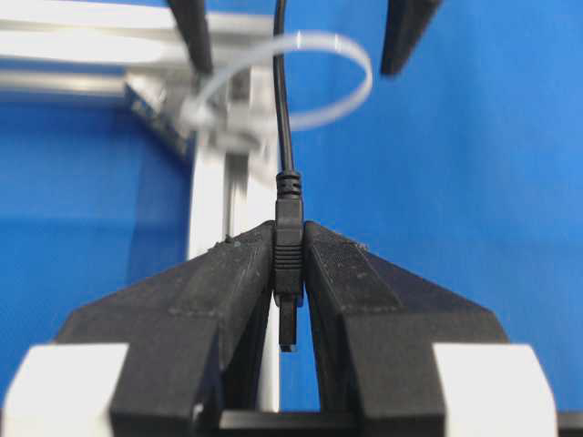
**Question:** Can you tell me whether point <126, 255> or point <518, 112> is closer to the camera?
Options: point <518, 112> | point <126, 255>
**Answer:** point <126, 255>

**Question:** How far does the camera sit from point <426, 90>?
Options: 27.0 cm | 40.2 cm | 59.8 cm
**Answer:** 27.0 cm

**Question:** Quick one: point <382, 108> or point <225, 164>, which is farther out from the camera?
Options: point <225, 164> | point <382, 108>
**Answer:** point <382, 108>

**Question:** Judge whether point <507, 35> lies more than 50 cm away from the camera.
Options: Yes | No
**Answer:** No

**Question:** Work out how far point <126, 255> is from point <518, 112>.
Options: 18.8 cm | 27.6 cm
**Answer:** 18.8 cm

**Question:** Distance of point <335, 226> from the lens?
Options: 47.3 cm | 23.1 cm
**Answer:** 23.1 cm

